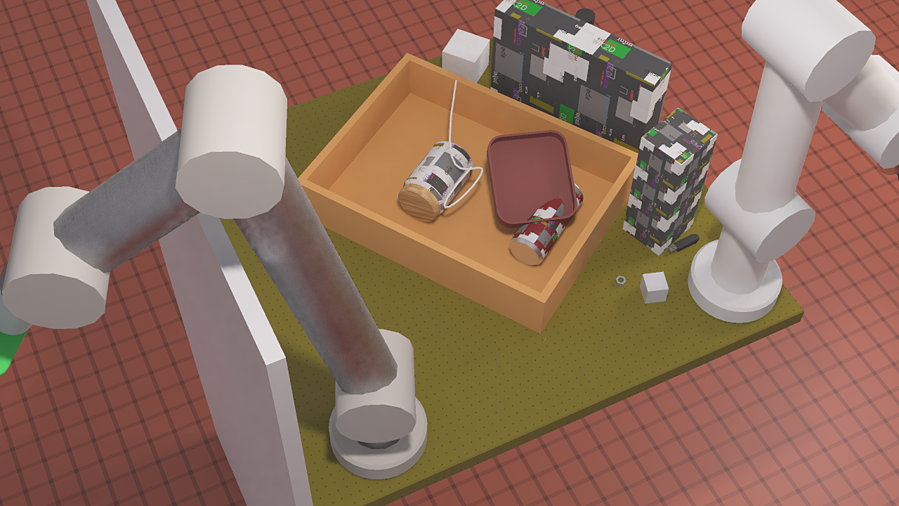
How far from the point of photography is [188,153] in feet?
3.48

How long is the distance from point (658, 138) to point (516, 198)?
230mm

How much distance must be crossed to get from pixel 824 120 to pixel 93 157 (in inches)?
72.56

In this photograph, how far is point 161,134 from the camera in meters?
1.34

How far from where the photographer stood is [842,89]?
1370 millimetres

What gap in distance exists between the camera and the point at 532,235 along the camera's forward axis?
67.31 inches

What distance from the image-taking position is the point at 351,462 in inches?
60.17

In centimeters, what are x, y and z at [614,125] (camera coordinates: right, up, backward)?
(24.2, 18.7, -179.9)

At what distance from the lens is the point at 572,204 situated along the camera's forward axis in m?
1.75

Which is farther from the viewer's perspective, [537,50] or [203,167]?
[537,50]

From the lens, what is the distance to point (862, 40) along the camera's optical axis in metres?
1.29

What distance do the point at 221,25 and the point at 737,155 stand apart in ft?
4.61

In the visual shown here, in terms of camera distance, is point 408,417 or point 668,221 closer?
point 408,417

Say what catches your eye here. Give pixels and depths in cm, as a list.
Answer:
- tray [530,176]: 175.7 cm
- can [541,233]: 171.5 cm

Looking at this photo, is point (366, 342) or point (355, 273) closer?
point (366, 342)

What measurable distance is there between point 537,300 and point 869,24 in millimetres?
2115

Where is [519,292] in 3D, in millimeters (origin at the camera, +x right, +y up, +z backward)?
(93, -53, -1634)

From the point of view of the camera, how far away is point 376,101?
6.030 ft
